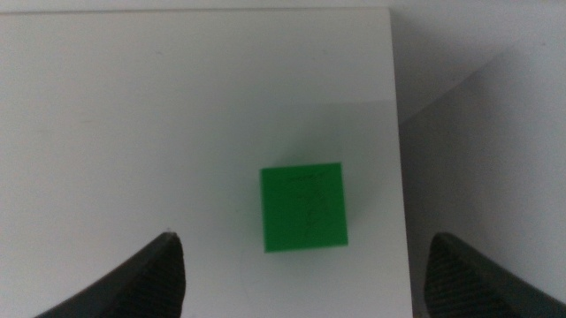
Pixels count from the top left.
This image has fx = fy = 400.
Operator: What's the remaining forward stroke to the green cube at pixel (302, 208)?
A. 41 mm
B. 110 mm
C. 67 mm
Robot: B. 110 mm
